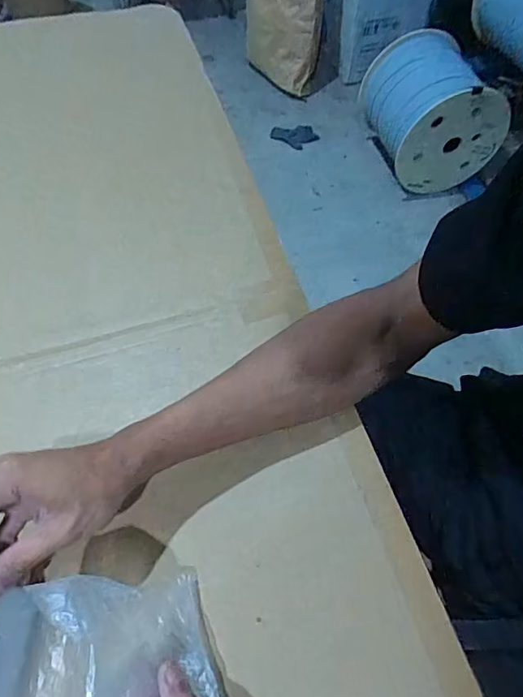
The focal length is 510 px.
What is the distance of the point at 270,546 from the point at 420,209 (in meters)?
1.383

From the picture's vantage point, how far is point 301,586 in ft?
1.264

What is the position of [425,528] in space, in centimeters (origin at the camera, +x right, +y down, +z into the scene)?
(16.4, 18.1, 50.9)

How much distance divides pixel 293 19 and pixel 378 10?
1.073 ft

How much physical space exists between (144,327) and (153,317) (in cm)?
1.4

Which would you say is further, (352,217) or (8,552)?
(352,217)

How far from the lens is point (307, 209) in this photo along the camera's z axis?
5.197 feet

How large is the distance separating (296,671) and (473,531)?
0.702ft

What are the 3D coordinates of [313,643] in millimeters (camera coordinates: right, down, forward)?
(37, 214, 366)

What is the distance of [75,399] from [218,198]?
0.284 meters

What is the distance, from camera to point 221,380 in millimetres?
393

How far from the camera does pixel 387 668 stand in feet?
1.170

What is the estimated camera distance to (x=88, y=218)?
23.74 inches

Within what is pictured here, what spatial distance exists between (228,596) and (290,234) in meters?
1.270

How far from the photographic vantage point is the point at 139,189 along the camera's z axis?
60.5 cm

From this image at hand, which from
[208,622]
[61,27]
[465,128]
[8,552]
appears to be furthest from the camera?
[465,128]

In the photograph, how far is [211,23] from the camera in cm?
202.6

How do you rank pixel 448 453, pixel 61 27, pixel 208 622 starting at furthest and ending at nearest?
pixel 61 27, pixel 448 453, pixel 208 622

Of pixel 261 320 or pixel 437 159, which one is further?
pixel 437 159

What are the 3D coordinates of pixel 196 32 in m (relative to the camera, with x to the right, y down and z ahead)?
(-0.256, -1.235, 1.972)

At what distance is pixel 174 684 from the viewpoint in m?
0.313

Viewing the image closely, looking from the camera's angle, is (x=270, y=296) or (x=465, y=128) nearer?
(x=270, y=296)

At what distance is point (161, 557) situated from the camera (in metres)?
0.391
